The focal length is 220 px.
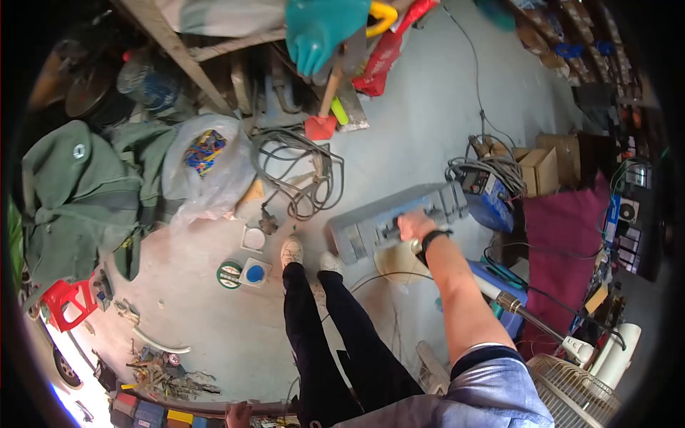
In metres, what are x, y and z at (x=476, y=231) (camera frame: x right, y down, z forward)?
(0.787, 0.092, 1.156)

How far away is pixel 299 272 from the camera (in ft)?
2.58

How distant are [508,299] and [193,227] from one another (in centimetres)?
110.4

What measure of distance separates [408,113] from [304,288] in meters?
0.85

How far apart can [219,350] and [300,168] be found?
103.6cm

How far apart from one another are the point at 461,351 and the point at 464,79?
133.7 cm

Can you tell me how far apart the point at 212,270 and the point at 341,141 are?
2.469 feet

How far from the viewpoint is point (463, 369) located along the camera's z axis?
177 mm

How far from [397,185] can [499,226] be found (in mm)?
592

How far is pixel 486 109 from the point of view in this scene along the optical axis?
1.02 m

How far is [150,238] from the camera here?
63.8 cm

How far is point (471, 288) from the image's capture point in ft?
0.87

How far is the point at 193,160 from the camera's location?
1.647ft

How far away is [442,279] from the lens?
0.33m

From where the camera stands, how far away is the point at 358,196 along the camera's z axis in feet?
2.94

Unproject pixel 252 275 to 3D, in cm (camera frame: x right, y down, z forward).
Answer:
(-36.7, 23.6, 79.4)

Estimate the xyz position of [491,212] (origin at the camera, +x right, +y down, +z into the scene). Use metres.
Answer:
(0.693, -0.018, 0.873)

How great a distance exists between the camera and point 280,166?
0.77 metres
